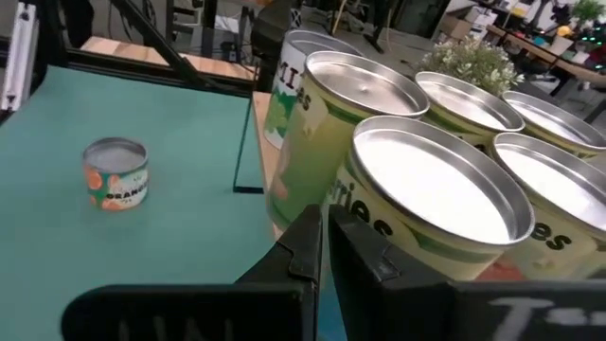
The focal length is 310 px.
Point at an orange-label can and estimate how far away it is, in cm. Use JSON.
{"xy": [115, 174], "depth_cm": 31.1}
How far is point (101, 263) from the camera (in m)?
0.291
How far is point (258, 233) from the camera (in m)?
0.369
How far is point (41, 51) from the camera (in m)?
0.467
